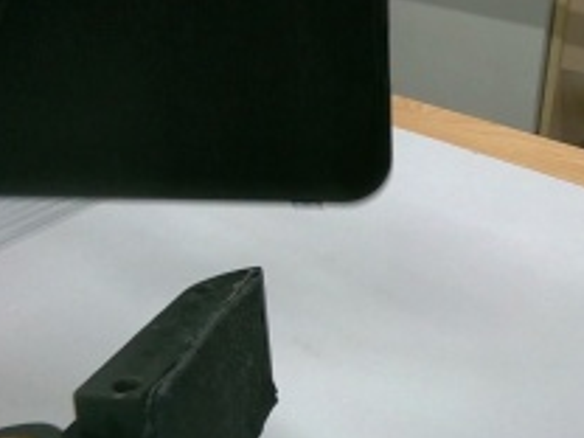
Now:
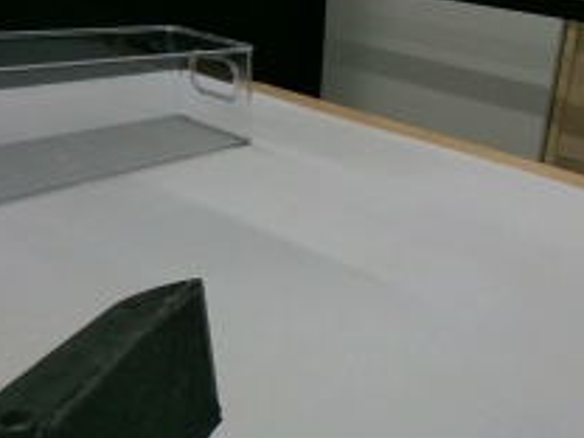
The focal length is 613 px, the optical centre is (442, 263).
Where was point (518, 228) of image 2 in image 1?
[492, 253]
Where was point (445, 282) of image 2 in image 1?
[403, 349]
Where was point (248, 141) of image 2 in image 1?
hidden
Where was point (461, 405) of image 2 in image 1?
out of view
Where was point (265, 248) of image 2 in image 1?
hidden
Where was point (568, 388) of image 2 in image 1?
out of view
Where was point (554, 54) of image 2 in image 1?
out of view
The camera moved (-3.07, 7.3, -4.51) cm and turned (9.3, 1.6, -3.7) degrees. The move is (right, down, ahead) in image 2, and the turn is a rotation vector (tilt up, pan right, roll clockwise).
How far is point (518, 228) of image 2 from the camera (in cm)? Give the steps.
In image 1: (492, 253)
Lens distortion: small
With the camera's turn undone = (492, 253) rotated by (-9.3, -1.6, 3.7) degrees = (473, 356)
Disparity in y = 356 - 228 = 128 px
Pixels from centre = 356 - 263 = 93 px
Depth = (focal length * move down - pixels from centre * move ahead) / disparity = (613 * 7.3 - 93 * (-4.51)) / 128 = (4474.9 - (-419.43)) / 128 = 4894.33 / 128 = 38.2 cm
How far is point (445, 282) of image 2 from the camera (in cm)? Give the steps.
In image 1: (403, 349)
Lens distortion: small
With the camera's turn undone = (403, 349) rotated by (-9.3, -1.6, 3.7) degrees = (375, 451)
Disparity in y = 451 - 282 = 169 px
Pixels from centre = 451 - 263 = 188 px
Depth = (focal length * move down - pixels from centre * move ahead) / disparity = (613 * 7.3 - 188 * (-4.51)) / 169 = (4474.9 - (-847.88)) / 169 = 5322.78 / 169 = 31.5 cm
